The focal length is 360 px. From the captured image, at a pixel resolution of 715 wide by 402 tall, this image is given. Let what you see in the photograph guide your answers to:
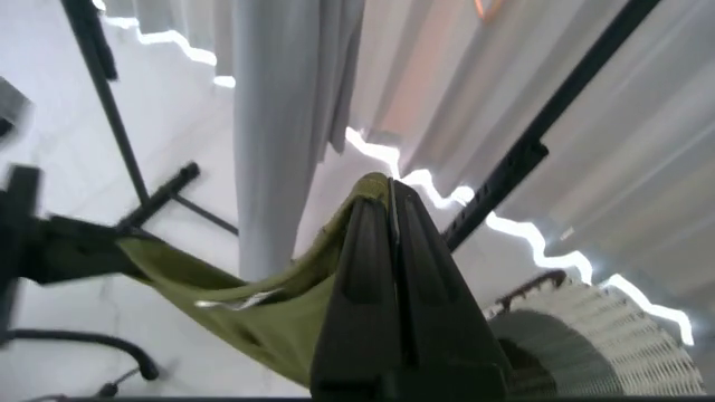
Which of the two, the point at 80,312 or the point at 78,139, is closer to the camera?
the point at 80,312

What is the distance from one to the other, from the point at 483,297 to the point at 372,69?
32.21 inches

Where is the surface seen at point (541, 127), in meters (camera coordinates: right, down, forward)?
(0.214, -0.084, 0.405)

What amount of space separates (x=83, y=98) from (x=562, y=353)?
1631 mm

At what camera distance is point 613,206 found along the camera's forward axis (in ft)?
3.493

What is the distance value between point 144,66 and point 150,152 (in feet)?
1.467

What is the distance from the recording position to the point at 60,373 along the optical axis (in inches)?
30.54

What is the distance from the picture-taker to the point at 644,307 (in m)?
1.251

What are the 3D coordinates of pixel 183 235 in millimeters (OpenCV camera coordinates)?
(-484, 95, 1030)

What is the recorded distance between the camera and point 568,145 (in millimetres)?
1035

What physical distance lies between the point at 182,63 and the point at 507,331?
4.880 feet

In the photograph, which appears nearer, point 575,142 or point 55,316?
point 55,316

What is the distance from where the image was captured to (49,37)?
135.8 cm

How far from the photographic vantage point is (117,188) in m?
1.065

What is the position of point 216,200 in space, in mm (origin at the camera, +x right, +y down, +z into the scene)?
(-426, -4, 1123)

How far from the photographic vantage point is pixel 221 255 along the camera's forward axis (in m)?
1.020

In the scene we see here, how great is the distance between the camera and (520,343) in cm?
87.7

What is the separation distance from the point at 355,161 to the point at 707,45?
0.982m

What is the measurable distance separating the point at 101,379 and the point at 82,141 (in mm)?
741

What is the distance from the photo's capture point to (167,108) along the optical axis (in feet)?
4.229
